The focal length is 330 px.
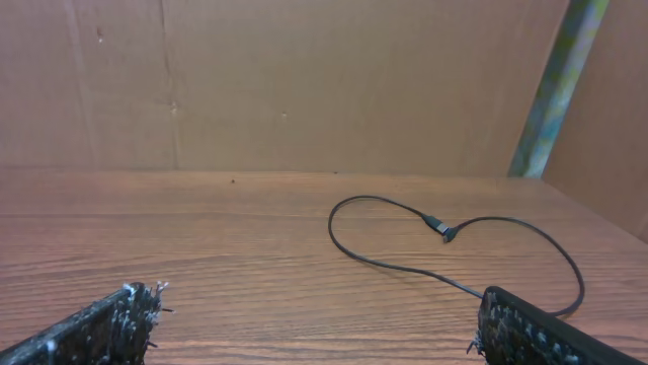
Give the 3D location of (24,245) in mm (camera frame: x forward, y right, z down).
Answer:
(389, -354, 77)

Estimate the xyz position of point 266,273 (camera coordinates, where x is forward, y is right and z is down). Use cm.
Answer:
(37.4, -6.2, 10.5)

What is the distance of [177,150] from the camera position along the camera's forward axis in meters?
0.601

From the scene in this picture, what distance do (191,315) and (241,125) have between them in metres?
0.364

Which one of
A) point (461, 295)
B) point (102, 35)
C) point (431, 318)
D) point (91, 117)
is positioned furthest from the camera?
point (91, 117)

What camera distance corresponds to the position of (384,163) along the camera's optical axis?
2.141 feet

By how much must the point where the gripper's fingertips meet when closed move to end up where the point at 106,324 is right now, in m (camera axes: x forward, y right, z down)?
(-0.022, -0.048, -0.003)

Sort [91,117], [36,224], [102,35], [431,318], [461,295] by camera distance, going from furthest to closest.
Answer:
[91,117] → [102,35] → [36,224] → [461,295] → [431,318]

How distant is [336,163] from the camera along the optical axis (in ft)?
2.108

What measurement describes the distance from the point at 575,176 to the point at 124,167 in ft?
2.766

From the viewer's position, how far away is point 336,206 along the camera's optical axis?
52.1 cm

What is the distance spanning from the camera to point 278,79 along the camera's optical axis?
57.0cm

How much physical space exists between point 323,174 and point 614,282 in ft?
1.470

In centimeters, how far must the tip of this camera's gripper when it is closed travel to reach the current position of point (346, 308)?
26.0

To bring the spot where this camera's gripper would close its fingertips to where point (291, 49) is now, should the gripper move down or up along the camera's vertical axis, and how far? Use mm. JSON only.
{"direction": "up", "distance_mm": 257}

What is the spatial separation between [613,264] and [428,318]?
0.987 feet

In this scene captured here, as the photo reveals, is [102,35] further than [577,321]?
Yes

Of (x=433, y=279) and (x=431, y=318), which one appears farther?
(x=433, y=279)

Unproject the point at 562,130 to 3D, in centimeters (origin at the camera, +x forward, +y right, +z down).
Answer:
(64.5, 47.8, -10.0)

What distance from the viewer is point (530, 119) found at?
2.131ft

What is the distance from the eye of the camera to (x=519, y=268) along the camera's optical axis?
0.413m

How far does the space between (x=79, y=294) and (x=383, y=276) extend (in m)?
0.320

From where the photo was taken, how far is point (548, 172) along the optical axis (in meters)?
0.675

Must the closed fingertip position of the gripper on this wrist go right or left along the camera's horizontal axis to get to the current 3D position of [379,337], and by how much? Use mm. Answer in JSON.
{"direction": "right", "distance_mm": 54}

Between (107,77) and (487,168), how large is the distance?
0.730 m

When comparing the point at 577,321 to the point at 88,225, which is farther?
the point at 88,225

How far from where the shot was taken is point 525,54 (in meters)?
0.595
